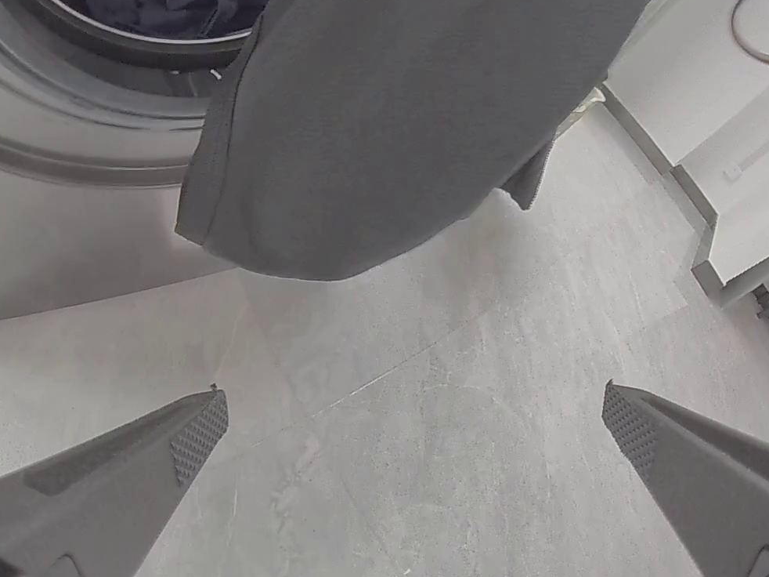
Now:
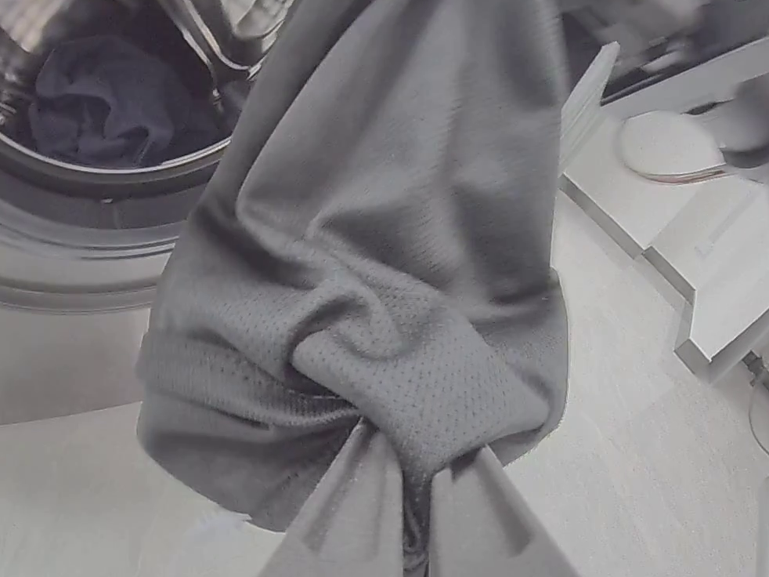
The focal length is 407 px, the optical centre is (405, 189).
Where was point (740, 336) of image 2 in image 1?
[756, 266]
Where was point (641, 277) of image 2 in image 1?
[666, 193]
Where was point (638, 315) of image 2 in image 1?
[661, 229]
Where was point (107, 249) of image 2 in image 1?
[180, 119]
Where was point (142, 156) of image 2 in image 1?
[210, 26]
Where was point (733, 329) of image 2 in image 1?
[750, 258]
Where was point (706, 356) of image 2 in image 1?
[722, 280]
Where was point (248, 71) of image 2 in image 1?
out of view
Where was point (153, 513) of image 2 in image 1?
[208, 386]
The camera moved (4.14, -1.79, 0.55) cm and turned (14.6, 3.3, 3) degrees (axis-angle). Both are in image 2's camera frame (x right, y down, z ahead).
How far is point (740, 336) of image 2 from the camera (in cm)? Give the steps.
In image 1: (756, 266)
Lens distortion: too large to triangulate
Depth by eye ≈ 130.8 cm
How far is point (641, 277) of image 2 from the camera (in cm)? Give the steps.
In image 1: (666, 193)
Lens distortion: too large to triangulate
Depth by eye ≈ 200.8 cm
